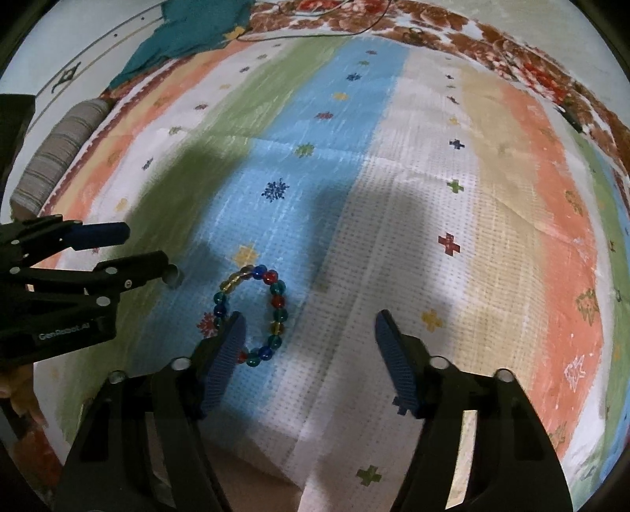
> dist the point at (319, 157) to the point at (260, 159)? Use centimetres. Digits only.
5.6
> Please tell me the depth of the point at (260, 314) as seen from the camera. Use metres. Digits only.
0.157
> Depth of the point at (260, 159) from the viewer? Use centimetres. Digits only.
21.1
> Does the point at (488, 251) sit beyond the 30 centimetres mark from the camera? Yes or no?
no
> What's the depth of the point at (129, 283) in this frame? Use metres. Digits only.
0.102
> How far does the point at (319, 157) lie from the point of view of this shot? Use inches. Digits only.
8.0
